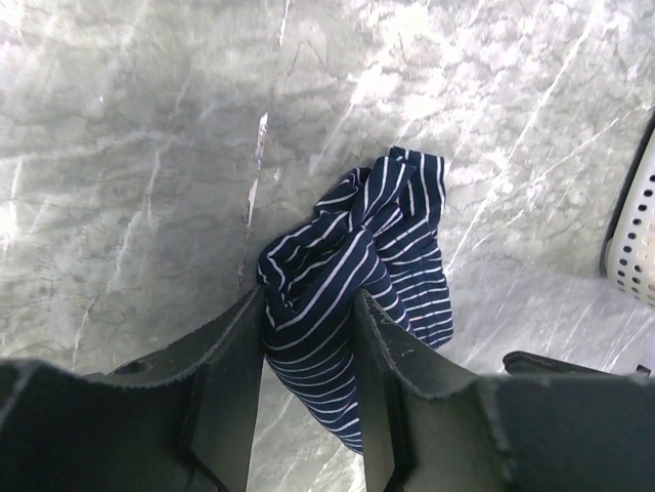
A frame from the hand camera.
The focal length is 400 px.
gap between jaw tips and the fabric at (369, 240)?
1.2 in
